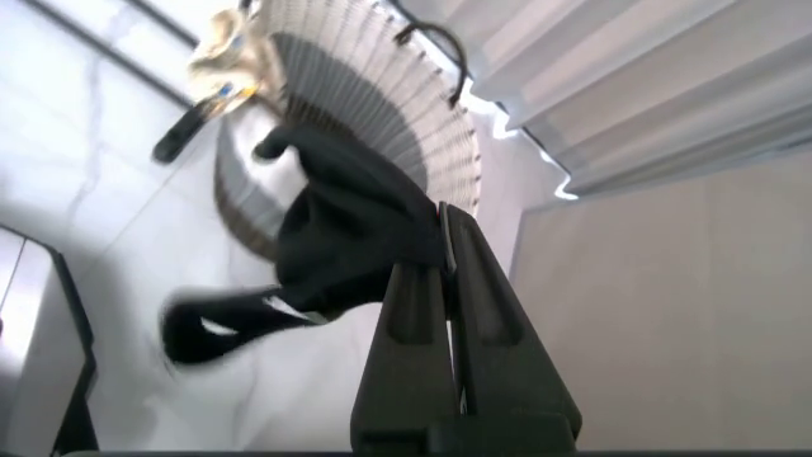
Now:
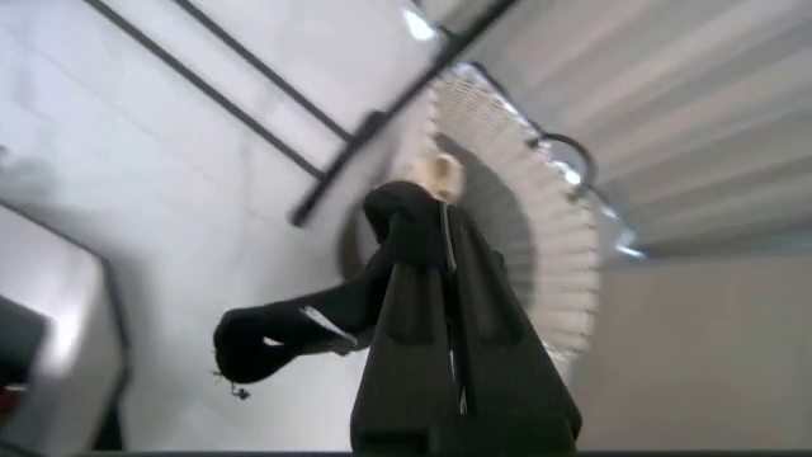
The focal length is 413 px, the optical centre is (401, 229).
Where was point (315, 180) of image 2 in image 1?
[186, 113]
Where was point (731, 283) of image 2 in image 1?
[657, 211]
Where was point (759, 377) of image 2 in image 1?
[680, 301]
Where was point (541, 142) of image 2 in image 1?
[409, 35]
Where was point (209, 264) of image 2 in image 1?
[45, 203]
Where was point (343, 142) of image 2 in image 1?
hidden
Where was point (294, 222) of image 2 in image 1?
[159, 158]
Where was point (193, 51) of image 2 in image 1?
out of view
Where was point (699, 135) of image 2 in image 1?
[622, 57]
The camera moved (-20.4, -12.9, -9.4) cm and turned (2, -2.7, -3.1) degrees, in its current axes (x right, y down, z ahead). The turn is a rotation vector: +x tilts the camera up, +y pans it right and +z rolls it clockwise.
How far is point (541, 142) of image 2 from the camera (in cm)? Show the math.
Same point in image 1: (409, 35)
Lens distortion: small
Without the rotation = (409, 35) rotated by (-2, 2.7, 3.1) degrees = (438, 53)
Parallax in x = 438 − 541 = -103 px
Pixels from centre = 438 − 401 = 37 px
Depth = (focal length × move right − pixels from centre × move ahead) ÷ parallax = (413 × (-20.4) − 37 × (-9.4)) ÷ (-103) = (-8425.2 − (-347.8)) ÷ (-103) = -8077.4 ÷ (-103) = 78.4 cm
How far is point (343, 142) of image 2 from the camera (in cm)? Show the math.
Same point in image 1: hidden, so can't triangulate
Estimated depth ≈ 109.7 cm
